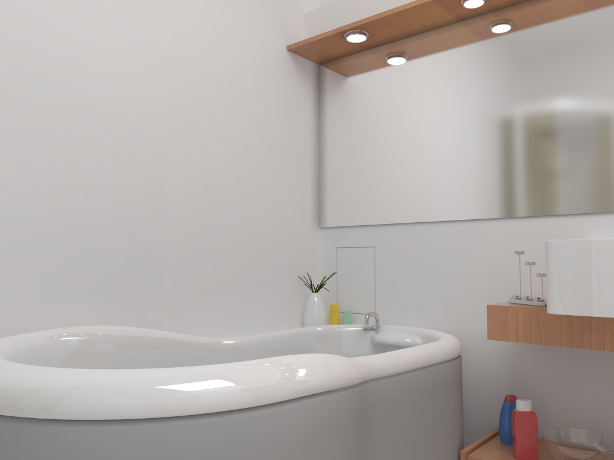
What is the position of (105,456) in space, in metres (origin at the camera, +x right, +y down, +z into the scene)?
(-0.35, 0.40, 0.93)

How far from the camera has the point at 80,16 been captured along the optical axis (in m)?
1.85

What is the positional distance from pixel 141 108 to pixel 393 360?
4.28ft

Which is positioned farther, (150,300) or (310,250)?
(310,250)

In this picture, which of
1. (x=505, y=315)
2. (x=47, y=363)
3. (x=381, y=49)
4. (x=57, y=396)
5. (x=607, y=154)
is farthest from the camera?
(x=381, y=49)

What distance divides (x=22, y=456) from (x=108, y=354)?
79 cm

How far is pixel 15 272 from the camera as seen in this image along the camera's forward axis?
1656 mm

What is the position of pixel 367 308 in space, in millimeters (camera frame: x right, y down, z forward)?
(300, 385, 2617)

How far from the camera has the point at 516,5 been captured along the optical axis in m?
2.21

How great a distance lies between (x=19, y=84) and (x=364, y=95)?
1573 mm

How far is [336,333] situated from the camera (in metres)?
2.43

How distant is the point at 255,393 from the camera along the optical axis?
102 cm

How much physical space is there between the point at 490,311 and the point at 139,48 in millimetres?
1621

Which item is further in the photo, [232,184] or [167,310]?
[232,184]

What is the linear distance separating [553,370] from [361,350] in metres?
0.79

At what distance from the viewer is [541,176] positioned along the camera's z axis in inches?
83.1

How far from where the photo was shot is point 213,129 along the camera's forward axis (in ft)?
7.52

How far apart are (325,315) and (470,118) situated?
1.15 meters

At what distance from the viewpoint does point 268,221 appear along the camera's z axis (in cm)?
253

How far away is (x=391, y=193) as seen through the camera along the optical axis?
255 centimetres

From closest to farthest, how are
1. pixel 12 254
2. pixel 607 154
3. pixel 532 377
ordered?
pixel 12 254
pixel 607 154
pixel 532 377

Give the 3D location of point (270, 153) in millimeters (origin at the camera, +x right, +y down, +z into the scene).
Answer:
(-177, -368, 2558)

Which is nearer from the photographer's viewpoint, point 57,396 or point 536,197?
point 57,396
